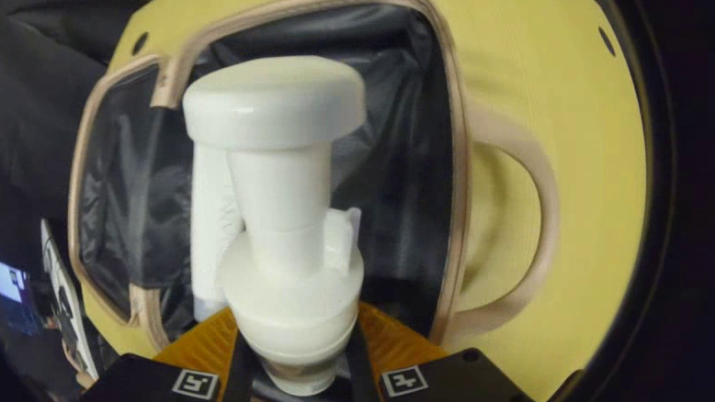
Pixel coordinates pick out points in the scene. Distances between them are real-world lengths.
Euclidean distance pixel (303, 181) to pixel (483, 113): 152 mm
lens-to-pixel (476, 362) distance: 80 mm
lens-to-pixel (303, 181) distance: 63 mm
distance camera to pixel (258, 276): 82 mm
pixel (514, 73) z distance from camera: 258 mm
